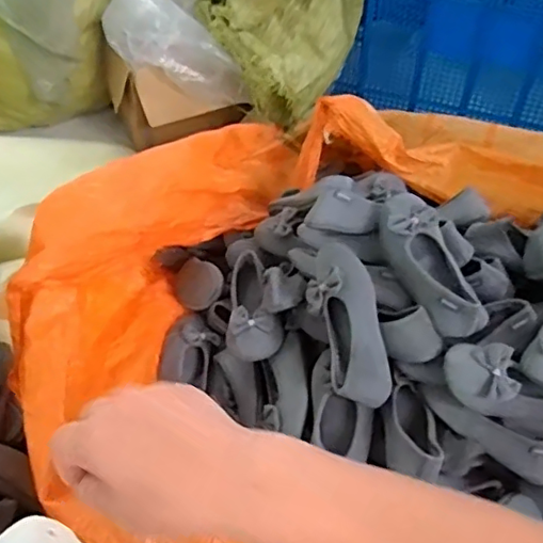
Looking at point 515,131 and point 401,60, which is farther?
point 401,60

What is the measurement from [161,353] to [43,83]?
965mm

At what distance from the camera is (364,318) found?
893mm

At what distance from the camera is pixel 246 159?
1448mm

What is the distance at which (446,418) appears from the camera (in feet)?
3.034

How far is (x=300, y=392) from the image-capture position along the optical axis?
96.7 cm

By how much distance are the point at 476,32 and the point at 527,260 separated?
31.92 inches

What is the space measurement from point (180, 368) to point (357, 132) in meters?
0.609

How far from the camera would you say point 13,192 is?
1.614m

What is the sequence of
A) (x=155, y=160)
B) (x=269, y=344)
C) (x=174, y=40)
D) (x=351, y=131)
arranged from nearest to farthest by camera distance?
(x=269, y=344) < (x=155, y=160) < (x=351, y=131) < (x=174, y=40)

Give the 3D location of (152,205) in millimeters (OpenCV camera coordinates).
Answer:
(-212, -117, 1079)

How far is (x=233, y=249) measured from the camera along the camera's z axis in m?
1.203

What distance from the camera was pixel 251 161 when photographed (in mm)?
1449

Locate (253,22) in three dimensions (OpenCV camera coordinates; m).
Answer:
(-0.045, -0.599, 1.482)

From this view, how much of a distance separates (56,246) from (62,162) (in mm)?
839

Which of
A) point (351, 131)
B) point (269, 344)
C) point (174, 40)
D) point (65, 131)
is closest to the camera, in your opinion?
point (269, 344)

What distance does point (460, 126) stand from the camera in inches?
54.88

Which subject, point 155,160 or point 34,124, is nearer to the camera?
point 155,160

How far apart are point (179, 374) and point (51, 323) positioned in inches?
10.26

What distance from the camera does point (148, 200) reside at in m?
1.082

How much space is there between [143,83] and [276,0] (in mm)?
382

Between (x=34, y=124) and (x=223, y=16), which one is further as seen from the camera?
(x=34, y=124)

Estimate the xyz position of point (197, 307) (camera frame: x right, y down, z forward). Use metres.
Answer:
(-0.140, 0.069, 1.156)
